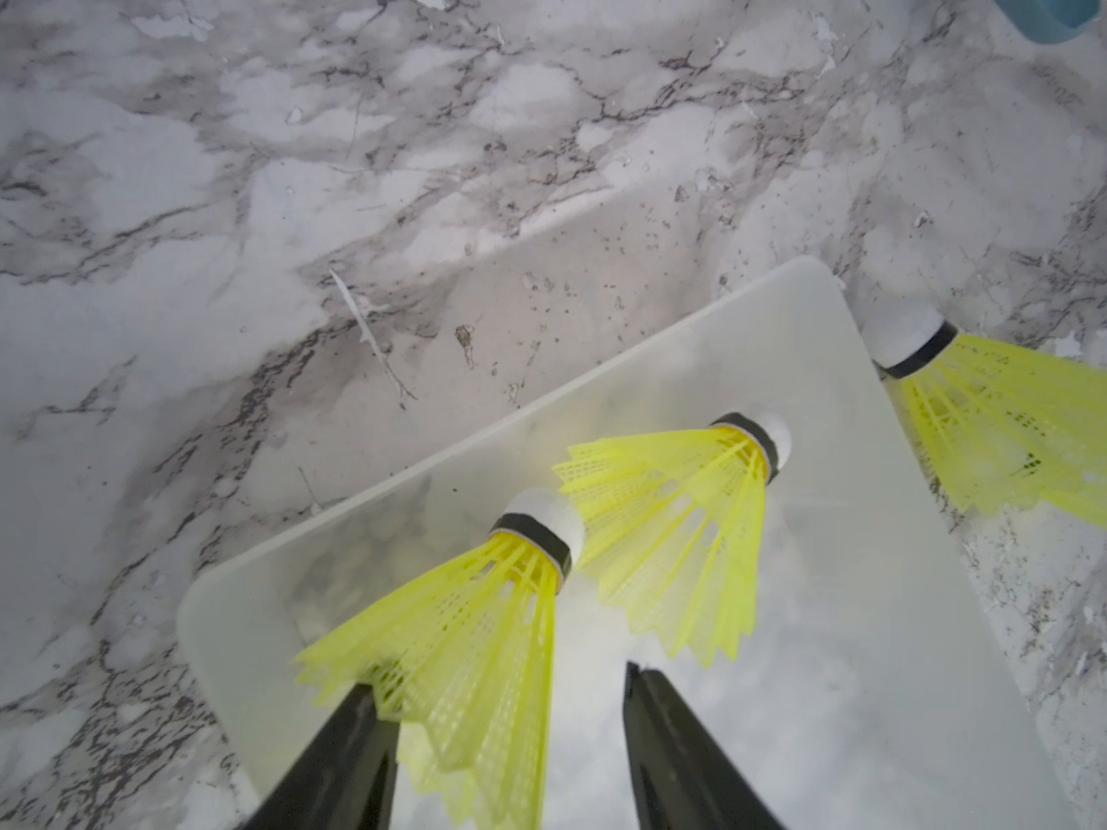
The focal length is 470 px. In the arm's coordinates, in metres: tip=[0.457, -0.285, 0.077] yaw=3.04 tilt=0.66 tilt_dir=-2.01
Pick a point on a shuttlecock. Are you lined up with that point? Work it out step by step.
Shuttlecock: at (1031, 427)
Going straight down, the gripper lands at: (466, 617)
Gap right in the image ≈ 0.206 m
Gap up in the image ≈ 0.059 m
Image right, in the arm's axes = (cos(yaw), sin(yaw)) = (cos(3.04), sin(3.04)) = (-0.995, 0.101)
Image up, in the arm's axes = (-sin(yaw), cos(yaw)) = (-0.101, -0.995)
Move = gap right × image right + gap up × image up = 0.206 × (-0.995, 0.101) + 0.059 × (-0.101, -0.995) = (-0.211, -0.038) m
New position = tip + move = (0.457, -0.285) + (-0.211, -0.038) = (0.246, -0.323) m
Length of the move = √((-0.211)² + (-0.038)²) = 0.214 m
Lined up (within 0.02 m)? 0.214 ≥ 0.02, so no
